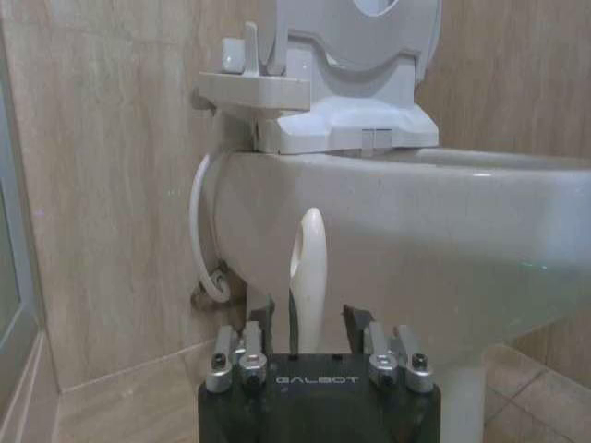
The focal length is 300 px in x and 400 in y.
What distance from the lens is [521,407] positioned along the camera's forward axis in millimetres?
587

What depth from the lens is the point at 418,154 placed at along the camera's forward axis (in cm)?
58.9

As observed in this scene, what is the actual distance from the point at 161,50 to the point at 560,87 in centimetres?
92.4

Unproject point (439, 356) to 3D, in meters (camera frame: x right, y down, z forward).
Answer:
(0.173, 0.119, 0.358)

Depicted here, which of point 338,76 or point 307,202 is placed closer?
point 307,202

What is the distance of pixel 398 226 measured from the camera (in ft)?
1.075

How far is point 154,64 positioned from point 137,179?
0.196 metres

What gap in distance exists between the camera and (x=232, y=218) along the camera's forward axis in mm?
572

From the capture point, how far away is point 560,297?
0.284 meters

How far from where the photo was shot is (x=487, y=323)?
0.317 meters

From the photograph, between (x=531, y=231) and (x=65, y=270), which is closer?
(x=531, y=231)

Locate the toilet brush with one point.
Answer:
(307, 276)

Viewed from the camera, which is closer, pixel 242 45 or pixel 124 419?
pixel 124 419

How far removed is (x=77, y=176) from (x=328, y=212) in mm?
531

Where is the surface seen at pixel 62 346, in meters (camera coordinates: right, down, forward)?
(-0.469, 0.182, 0.598)

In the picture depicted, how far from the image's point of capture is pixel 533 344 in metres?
0.675

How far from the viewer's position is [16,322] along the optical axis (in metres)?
0.517

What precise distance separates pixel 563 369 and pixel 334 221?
2.017ft
